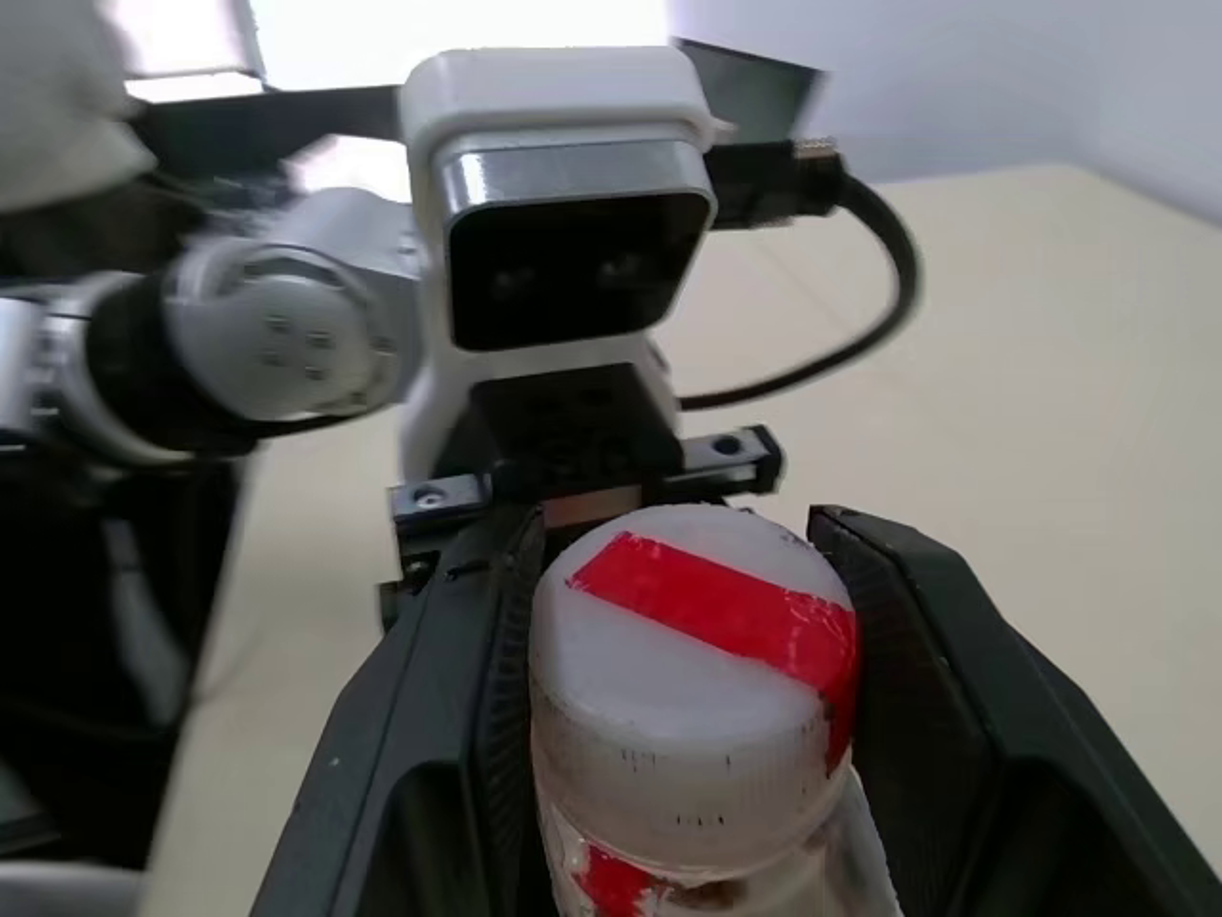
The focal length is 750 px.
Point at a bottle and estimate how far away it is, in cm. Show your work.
Location: (694, 631)
Opposite edges: (533, 710), (852, 710)
Size in pixels = 852 - 533 = 319 px
Real size: about 3.4 cm
Depth = focal length * real size / size in pixels = 750 * 3.4 / 319 = 8.0 cm
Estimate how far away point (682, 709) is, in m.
0.074
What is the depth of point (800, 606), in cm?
8.1
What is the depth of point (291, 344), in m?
0.221
